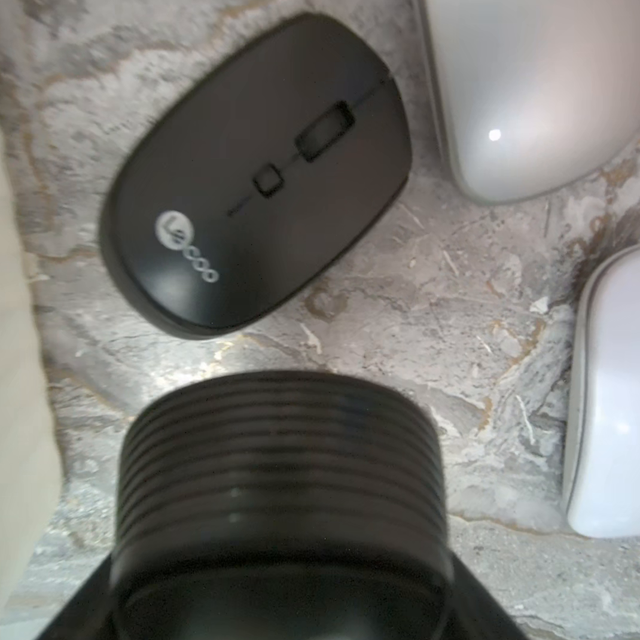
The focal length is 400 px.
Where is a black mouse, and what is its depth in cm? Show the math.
Pixel: (268, 169)
Edge pixels: (125, 295), (386, 67)
Size in pixels = √((386 − 125)² + (295 − 67)²) = 347 px
Real size ≈ 9.1 cm
Distance = focal length × real size ÷ size in pixels = 400 × 9.1 ÷ 347 = 10.5 cm
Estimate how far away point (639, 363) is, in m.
0.124
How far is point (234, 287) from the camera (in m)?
0.112
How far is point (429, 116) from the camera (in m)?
0.123
